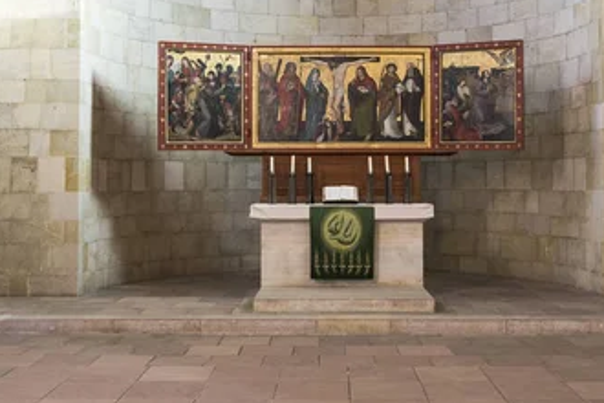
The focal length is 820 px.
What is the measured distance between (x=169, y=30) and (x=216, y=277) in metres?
4.13

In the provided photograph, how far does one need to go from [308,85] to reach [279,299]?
316 centimetres

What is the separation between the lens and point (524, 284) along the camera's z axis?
1247 cm

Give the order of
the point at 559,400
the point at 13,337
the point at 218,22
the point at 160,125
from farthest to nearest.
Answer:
1. the point at 218,22
2. the point at 160,125
3. the point at 13,337
4. the point at 559,400

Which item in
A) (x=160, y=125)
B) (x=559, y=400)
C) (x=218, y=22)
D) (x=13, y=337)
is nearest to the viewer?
(x=559, y=400)

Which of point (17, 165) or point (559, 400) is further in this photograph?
point (17, 165)

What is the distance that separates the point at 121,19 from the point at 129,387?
7.27m

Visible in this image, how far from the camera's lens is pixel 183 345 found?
870 cm

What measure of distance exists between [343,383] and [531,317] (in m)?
3.25

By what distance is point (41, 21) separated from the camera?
36.9 feet

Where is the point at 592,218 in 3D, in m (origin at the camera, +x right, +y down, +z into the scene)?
(4.10, 0.24, 11.57)

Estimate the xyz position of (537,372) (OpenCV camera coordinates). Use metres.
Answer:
(2.09, 1.51, 7.36)

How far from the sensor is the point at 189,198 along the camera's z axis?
45.7ft

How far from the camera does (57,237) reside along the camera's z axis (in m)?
11.3

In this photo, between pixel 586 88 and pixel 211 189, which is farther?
pixel 211 189

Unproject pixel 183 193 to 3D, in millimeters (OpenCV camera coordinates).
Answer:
(-1971, -146, 13854)

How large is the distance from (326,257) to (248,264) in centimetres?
444

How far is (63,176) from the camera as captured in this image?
1133cm

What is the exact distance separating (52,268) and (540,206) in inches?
290

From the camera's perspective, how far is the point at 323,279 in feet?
34.1

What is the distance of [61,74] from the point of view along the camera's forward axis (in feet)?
36.9

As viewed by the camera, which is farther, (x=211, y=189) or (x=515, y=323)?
(x=211, y=189)

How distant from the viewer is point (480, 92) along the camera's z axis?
11259mm
